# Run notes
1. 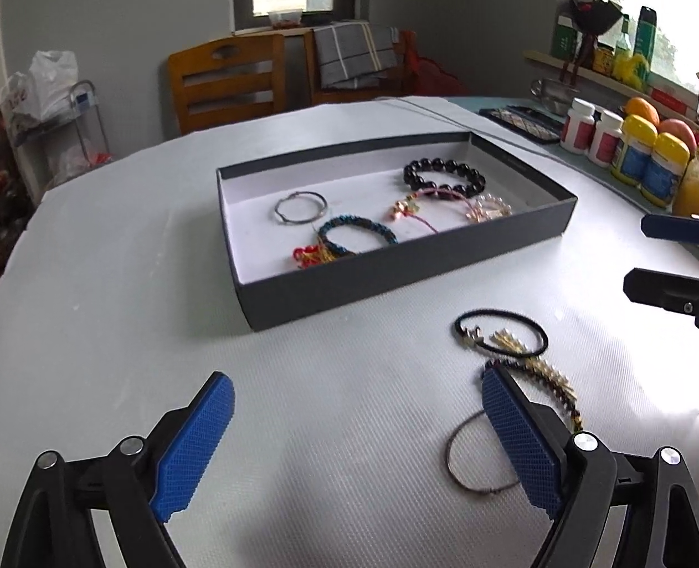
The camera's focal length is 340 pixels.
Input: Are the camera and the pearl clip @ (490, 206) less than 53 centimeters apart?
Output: Yep
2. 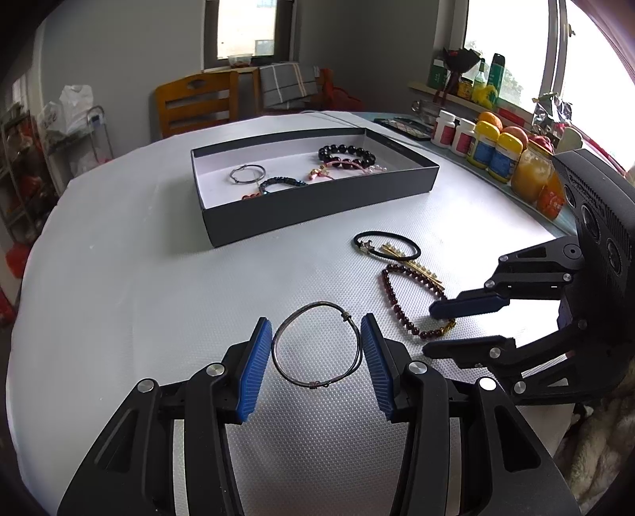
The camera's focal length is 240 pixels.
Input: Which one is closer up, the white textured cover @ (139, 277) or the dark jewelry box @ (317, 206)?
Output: The white textured cover
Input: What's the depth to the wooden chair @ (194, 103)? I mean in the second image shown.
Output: 89.3 centimeters
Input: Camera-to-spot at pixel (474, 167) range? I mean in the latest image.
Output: 44.2 centimeters
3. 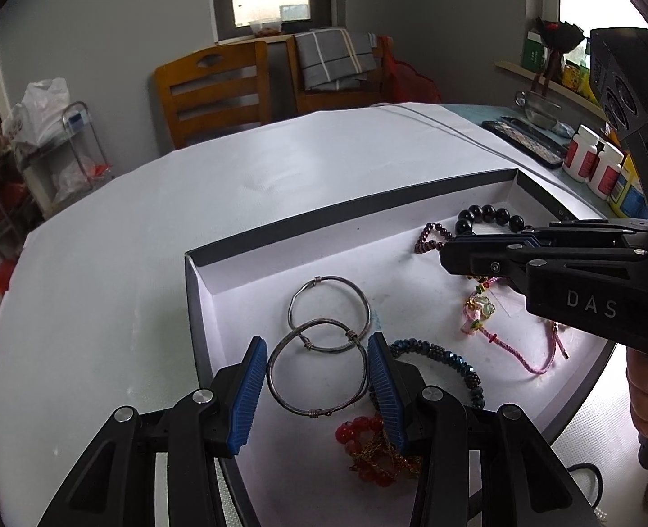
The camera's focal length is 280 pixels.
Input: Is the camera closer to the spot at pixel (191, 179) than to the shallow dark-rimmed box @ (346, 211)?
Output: Nope
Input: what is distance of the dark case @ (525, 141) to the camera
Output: 35.6 centimeters
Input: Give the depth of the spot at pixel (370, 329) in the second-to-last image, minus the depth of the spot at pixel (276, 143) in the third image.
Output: -22.3 centimeters
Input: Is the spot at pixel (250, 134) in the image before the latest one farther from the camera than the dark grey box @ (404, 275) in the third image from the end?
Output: Yep
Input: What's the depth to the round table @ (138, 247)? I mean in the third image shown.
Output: 21.0 centimeters
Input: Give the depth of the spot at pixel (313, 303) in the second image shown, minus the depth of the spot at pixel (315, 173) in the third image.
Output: -10.1 centimeters
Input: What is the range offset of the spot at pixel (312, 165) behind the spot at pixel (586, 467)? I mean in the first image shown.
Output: 26.7 centimeters
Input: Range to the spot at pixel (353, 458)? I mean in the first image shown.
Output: 14.9 centimeters
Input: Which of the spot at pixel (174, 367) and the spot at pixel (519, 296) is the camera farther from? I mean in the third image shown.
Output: The spot at pixel (519, 296)
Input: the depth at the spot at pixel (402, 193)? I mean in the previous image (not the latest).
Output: 28.1 centimeters
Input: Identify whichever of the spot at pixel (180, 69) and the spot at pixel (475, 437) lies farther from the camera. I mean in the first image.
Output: The spot at pixel (180, 69)
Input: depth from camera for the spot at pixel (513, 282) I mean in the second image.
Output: 12.3 centimeters
